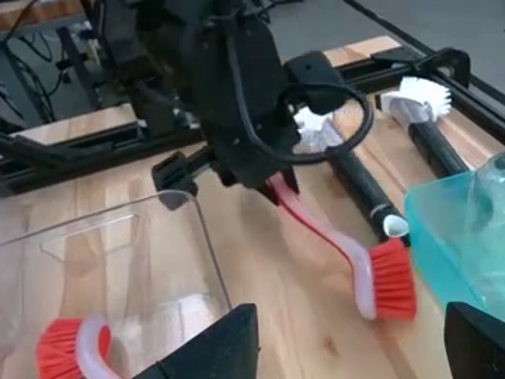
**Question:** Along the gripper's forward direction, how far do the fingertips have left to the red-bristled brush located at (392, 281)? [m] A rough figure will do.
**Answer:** 0.23

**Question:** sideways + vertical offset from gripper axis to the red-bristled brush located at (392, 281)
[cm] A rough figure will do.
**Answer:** 5 right / 9 down

